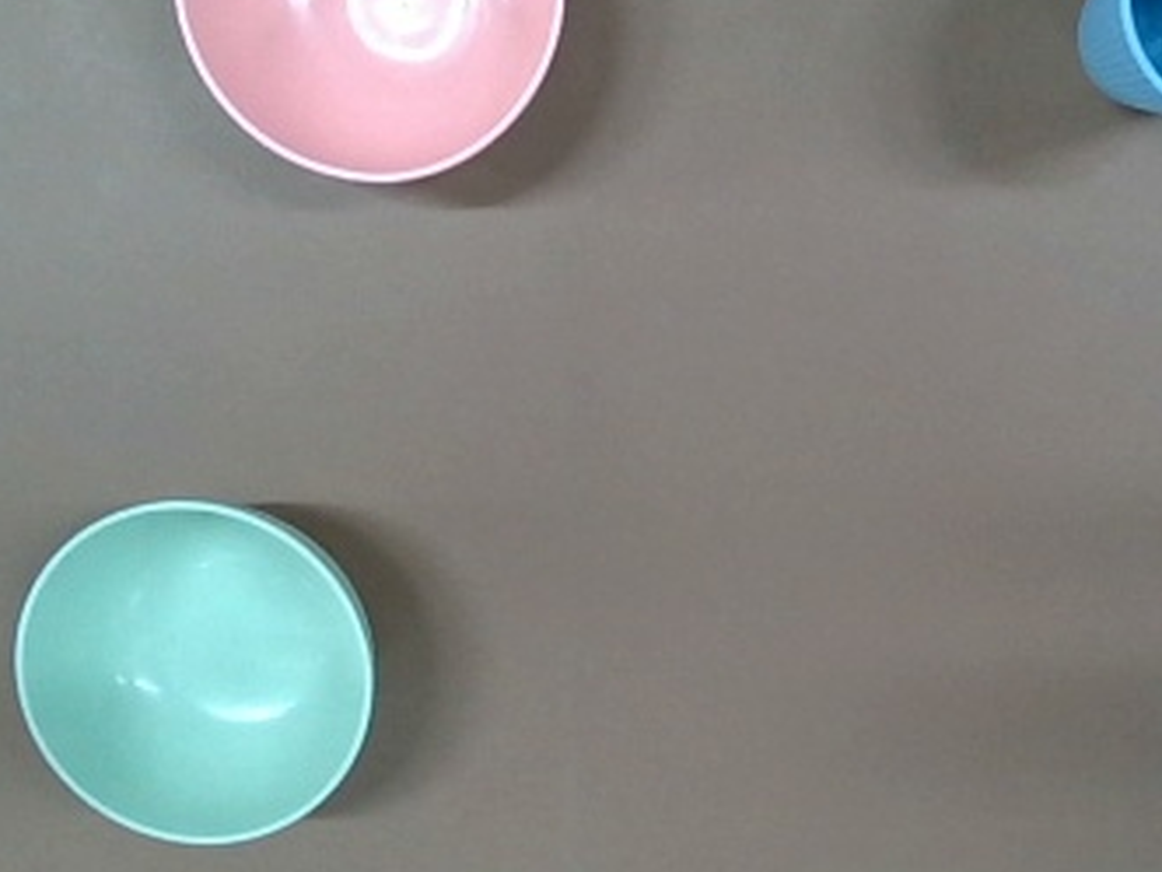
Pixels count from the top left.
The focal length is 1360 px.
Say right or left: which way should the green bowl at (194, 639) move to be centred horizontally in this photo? Right.
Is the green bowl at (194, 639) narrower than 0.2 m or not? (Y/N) Y.
